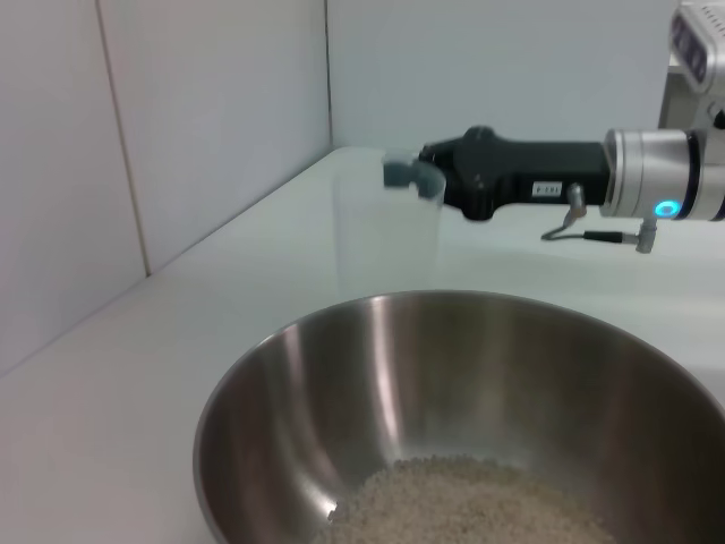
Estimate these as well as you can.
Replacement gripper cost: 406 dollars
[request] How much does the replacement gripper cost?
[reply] 406 dollars
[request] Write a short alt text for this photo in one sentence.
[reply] A robot arm with a black gripper reaches over a white surface behind a shiny bowl of pale grains.
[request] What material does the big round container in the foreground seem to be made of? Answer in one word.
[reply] Metal
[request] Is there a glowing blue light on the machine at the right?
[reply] Yes, there is a glowing blue ring of light on it.
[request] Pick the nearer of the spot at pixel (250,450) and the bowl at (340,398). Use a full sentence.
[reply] Depth-wise, of the spot at pixel (250,450) and the bowl at (340,398), the nearer is the spot at pixel (250,450).
